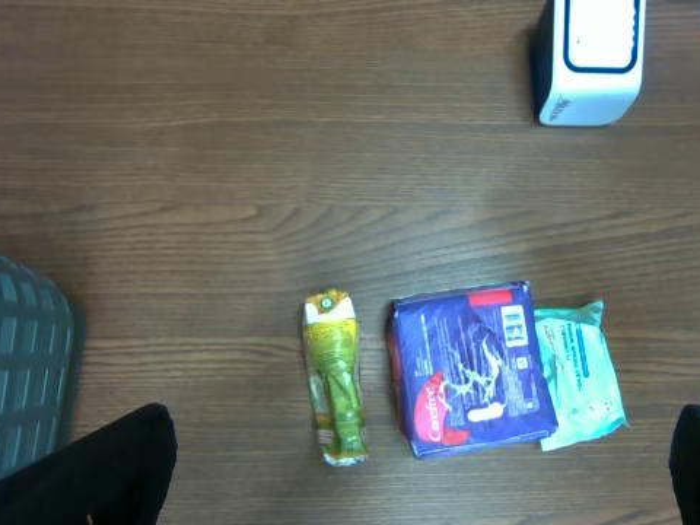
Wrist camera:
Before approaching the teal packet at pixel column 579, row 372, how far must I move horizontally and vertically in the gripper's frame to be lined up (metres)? Right: 0.144 m, down: 0.196 m
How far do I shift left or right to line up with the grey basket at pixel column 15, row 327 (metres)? Left: 0.266 m
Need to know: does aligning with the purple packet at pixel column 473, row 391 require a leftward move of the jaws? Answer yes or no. No
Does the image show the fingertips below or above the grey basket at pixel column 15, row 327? Below
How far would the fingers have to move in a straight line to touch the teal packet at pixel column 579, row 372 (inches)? ~14.0 in
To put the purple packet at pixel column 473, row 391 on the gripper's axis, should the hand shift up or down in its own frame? Down
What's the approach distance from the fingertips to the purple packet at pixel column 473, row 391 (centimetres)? ~22.2 cm
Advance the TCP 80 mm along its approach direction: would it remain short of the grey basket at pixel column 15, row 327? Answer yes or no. Yes
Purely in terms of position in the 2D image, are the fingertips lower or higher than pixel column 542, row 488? Higher
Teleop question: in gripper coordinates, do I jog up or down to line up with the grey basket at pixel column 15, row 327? Down
